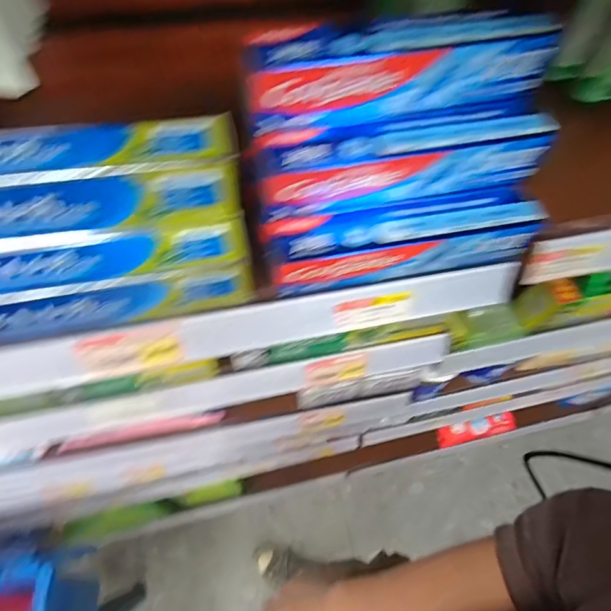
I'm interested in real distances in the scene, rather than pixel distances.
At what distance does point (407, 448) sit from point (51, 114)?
1.49 meters

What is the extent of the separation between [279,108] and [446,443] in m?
1.39

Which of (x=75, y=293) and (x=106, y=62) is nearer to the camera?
(x=75, y=293)

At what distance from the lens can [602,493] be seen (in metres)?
0.36

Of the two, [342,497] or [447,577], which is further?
[342,497]

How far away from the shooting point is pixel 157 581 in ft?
4.58

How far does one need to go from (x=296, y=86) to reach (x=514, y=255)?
0.730 feet

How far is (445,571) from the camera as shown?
1.356 ft

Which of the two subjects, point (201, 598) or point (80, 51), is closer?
point (80, 51)

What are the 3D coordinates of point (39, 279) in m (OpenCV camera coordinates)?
(-0.166, -0.016, 0.267)

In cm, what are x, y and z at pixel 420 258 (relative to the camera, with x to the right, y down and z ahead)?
(9.0, -3.7, 33.8)

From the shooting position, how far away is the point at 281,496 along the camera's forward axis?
60.25 inches

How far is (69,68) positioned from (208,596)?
156.1cm

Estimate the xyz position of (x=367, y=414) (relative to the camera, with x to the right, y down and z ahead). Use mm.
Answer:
(154, 271, 1072)

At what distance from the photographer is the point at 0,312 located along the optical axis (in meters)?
0.27

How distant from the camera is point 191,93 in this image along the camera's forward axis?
1.489 ft

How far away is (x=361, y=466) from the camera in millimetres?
1530

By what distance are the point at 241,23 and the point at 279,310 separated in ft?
0.95

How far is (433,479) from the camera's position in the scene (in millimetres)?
1566

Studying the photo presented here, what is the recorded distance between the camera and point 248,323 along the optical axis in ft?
1.14

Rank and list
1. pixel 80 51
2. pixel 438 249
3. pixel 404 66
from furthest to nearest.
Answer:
pixel 80 51, pixel 438 249, pixel 404 66

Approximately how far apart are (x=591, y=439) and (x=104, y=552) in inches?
68.48

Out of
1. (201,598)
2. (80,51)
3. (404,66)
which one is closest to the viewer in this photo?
(404,66)
